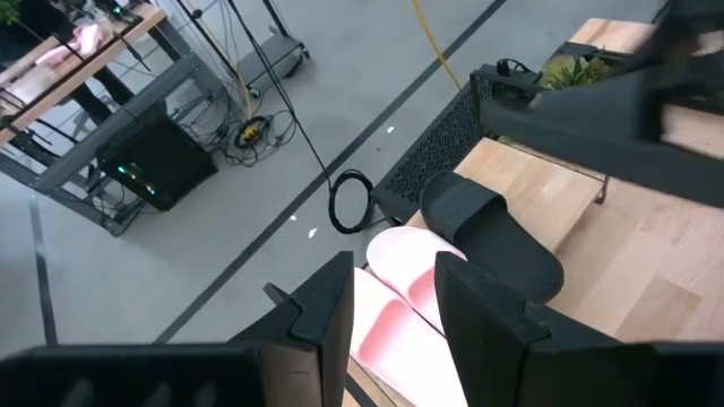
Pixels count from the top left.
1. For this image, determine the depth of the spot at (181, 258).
approximately 82.2 in
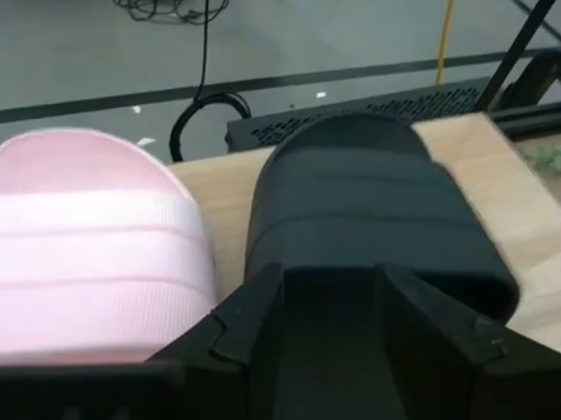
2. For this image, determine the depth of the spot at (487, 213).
approximately 8.7 in
